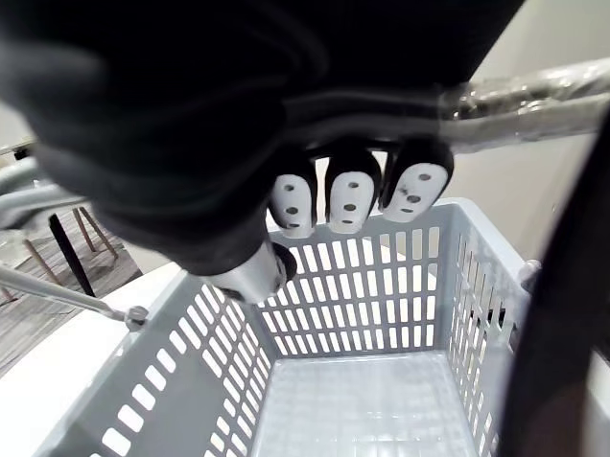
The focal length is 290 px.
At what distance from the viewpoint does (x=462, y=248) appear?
0.213 meters

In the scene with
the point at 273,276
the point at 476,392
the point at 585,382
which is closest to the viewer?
the point at 273,276

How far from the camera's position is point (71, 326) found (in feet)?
1.902

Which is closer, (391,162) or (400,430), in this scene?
(391,162)

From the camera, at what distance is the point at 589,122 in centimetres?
6.8

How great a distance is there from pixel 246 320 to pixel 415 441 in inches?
7.90

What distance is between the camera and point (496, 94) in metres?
0.070

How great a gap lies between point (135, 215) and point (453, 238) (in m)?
0.244

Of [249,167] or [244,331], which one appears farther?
[244,331]

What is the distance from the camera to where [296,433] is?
0.290 metres

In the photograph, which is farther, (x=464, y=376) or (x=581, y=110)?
(x=464, y=376)

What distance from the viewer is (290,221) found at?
94 millimetres

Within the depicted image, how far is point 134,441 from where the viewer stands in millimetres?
168

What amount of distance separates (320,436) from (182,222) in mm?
305

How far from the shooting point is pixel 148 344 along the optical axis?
0.196 meters

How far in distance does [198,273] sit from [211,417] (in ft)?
0.729

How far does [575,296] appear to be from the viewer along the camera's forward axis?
0.485 ft

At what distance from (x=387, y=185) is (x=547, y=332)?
12.9cm

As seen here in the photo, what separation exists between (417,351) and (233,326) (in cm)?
21.0

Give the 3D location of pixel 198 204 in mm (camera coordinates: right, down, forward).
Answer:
(-23, -5, 63)

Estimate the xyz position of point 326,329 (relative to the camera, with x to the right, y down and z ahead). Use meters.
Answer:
(0.025, 0.117, 0.333)

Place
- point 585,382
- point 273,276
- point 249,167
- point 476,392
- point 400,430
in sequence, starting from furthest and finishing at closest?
point 400,430 → point 476,392 → point 585,382 → point 273,276 → point 249,167

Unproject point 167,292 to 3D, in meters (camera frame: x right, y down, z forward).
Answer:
(-0.110, 0.051, 0.227)
